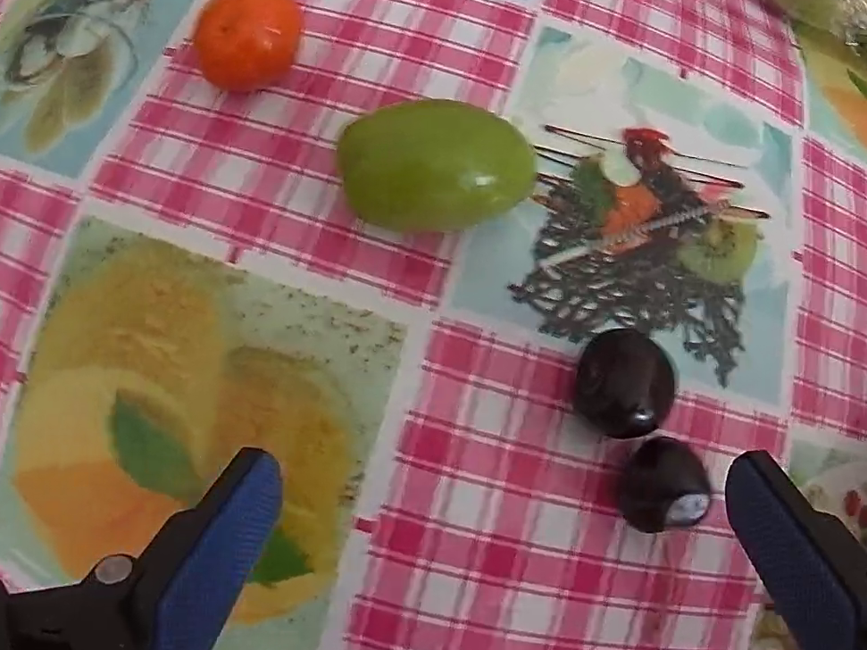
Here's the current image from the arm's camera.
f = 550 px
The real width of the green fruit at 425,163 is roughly 35 millimetres.
